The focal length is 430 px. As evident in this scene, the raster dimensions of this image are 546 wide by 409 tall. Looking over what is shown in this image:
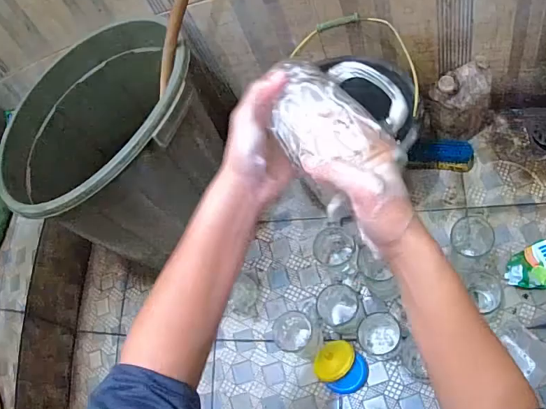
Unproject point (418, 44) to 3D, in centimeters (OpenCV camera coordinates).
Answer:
(26.8, -31.1, 75.1)

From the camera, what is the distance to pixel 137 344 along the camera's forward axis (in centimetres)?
35.7

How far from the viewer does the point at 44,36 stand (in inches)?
31.13

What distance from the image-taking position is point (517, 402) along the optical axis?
0.928 ft

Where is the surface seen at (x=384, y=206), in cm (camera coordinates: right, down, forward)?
(7.5, 0.1, 28.4)

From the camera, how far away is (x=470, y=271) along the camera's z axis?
67.4cm

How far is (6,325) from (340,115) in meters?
0.893

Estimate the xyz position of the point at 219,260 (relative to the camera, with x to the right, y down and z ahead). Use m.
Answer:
(-0.046, 0.047, 0.365)

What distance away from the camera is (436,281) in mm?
290

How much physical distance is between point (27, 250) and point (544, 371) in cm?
108.6

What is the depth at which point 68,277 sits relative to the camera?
97.6 centimetres

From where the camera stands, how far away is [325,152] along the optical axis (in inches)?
12.58

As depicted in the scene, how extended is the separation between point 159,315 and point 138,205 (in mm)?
338

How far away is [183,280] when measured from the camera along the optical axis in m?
0.359

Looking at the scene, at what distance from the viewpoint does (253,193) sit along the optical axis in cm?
36.5
